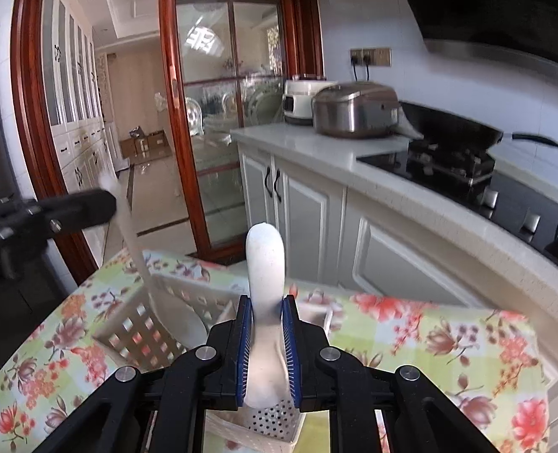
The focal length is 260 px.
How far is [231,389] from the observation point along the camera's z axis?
64 mm

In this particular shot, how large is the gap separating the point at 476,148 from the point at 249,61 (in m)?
1.228

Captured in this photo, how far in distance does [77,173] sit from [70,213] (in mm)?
1907

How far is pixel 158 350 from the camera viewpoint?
19.6cm

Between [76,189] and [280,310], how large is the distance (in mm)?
1842

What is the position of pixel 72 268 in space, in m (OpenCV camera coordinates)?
(-1.128, 0.213, 1.071)

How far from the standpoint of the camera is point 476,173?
1.585 feet

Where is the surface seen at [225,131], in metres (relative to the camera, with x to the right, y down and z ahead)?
(-0.290, -0.526, 1.344)

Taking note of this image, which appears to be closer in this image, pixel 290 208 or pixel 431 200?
pixel 431 200

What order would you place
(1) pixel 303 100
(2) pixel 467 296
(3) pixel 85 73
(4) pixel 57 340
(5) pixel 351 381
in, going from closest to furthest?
(5) pixel 351 381 < (4) pixel 57 340 < (2) pixel 467 296 < (1) pixel 303 100 < (3) pixel 85 73

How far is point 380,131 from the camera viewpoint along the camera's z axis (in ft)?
2.851

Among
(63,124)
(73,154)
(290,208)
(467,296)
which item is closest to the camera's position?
(467,296)

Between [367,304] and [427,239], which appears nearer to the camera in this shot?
[367,304]

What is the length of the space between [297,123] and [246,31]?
2.123 feet

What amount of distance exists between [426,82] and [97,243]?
7.374ft

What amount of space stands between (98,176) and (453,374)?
2763mm

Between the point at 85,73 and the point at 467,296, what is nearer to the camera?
the point at 467,296

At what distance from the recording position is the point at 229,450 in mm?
178

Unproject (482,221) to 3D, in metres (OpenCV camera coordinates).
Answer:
(0.355, -0.015, 0.349)

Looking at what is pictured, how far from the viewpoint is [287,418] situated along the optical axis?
20.0 cm

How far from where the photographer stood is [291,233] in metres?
0.989

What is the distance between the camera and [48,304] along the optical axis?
0.973 meters

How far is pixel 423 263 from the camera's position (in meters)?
0.466
